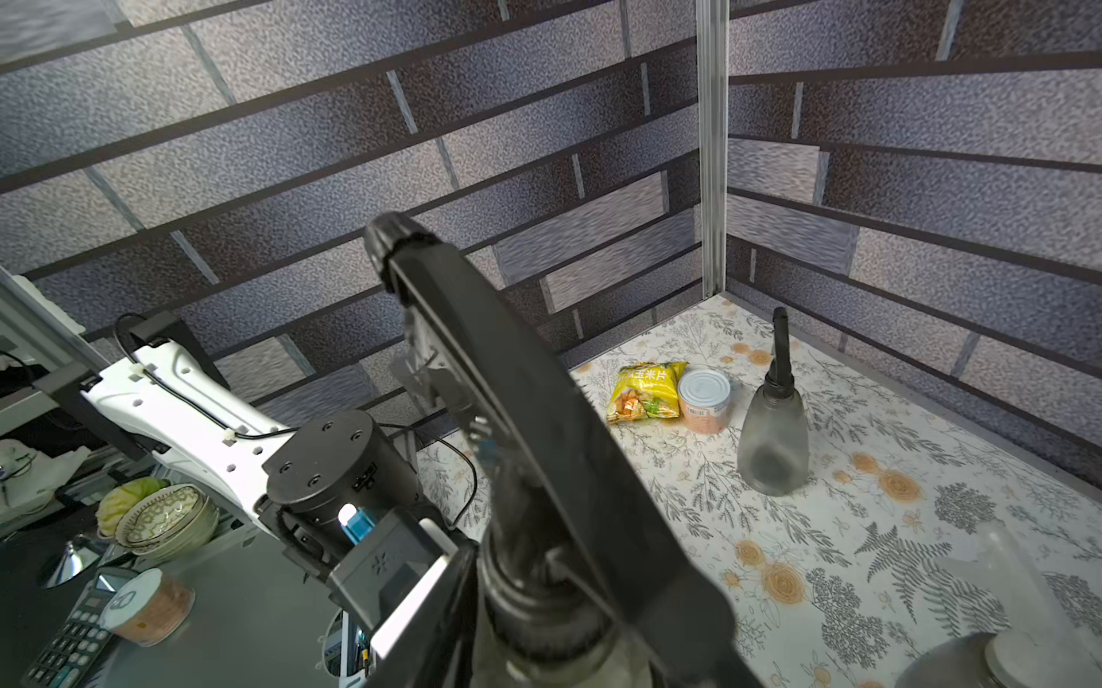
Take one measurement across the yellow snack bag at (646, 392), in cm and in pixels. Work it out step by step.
Physical span ≈ 8.9 cm
Opposite edges: (644, 363), (649, 417)
Span in the image = √((649 - 644)² + (417 - 363)²) = 54 px
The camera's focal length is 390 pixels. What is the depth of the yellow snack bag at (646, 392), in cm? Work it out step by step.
Depth = focal length · physical span / span in the image = 390 · 8.9 / 54 = 64.3 cm
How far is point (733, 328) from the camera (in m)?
0.761
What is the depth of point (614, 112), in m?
0.645
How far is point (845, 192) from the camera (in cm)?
57.1
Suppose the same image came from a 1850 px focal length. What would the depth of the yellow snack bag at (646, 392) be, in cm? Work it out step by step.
Depth = focal length · physical span / span in the image = 1850 · 8.9 / 54 = 304.9 cm
